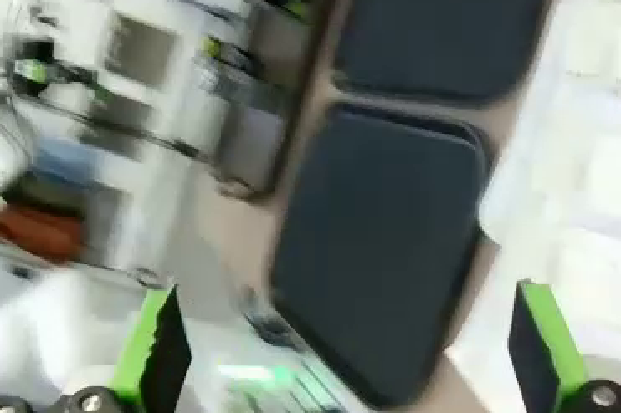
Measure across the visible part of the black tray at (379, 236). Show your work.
Real size ≈ 25.2 cm
Edges: (334, 370), (418, 118)
Size in the image = √((418 − 334)² + (370 − 118)²) = 266 px
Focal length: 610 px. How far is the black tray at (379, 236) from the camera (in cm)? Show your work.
Depth = focal length × real size / size in the image = 610 × 25.2 / 266 = 57.8 cm
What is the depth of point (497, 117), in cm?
46.5
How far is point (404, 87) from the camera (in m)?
0.58
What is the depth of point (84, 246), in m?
3.85
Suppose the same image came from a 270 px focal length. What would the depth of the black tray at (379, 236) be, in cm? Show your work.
Depth = focal length × real size / size in the image = 270 × 25.2 / 266 = 25.6 cm
